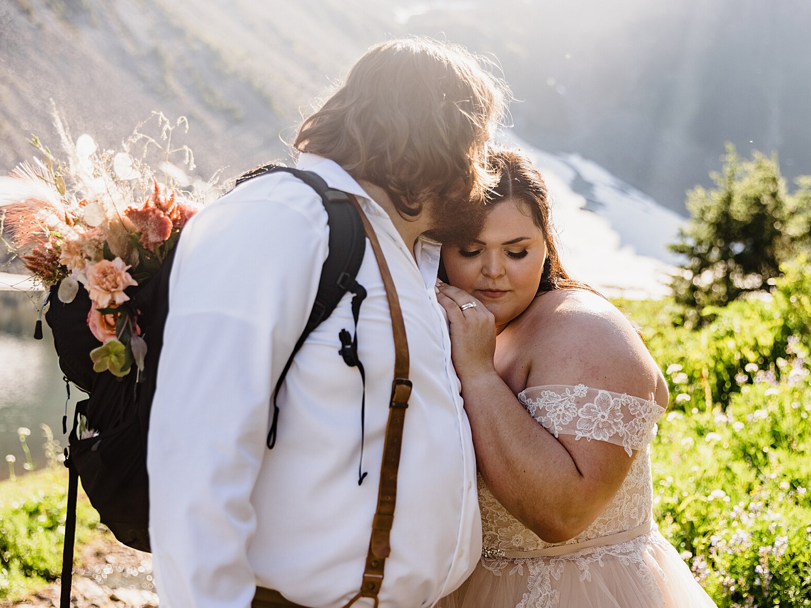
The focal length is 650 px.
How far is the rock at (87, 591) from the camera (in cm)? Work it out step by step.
Edges: (73, 579), (105, 600)
Physical size ≈ 23.7 cm
Size in pixels = √((105 − 73)² + (600 − 579)²) = 38 px
Distance = focal length × physical size ÷ size in pixels = 650 × 23.7 ÷ 38 = 405.4 cm
